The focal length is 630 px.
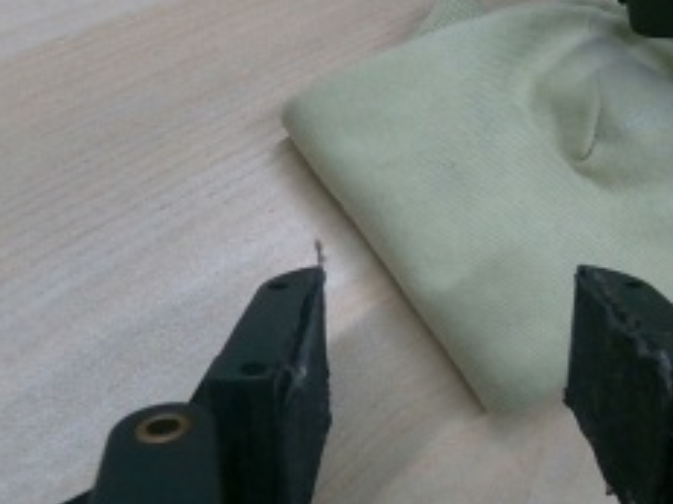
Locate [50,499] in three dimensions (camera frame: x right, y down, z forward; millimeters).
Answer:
(-46, 41, 107)

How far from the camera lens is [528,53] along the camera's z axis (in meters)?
0.153

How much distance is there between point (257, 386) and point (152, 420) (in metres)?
0.011

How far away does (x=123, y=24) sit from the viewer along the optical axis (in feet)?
0.498

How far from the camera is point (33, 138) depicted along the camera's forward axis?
13.5cm

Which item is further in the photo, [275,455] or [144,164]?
[144,164]

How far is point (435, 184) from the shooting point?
0.137 meters

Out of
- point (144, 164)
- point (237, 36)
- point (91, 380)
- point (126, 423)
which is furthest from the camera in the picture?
point (237, 36)

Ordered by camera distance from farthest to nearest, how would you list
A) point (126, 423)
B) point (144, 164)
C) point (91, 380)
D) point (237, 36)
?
point (237, 36) > point (144, 164) > point (91, 380) > point (126, 423)

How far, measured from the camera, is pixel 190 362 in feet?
0.396

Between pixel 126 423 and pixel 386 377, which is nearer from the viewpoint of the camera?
pixel 126 423

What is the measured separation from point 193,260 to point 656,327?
0.088m

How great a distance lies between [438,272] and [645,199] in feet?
0.188

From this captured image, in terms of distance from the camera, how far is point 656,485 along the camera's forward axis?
0.220 feet

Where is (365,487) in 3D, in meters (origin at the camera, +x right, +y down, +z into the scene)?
(0.006, 0.044, 0.116)

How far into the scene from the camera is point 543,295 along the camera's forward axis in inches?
4.74

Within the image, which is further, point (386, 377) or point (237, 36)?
point (237, 36)

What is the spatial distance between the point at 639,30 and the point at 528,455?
9.4 cm

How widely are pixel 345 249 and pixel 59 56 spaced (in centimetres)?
7.5

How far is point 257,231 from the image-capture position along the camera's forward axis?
0.135 meters

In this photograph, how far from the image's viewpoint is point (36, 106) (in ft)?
0.453

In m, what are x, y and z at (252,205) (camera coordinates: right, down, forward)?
(-0.018, -0.010, 0.138)

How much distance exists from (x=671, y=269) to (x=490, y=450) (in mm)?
59
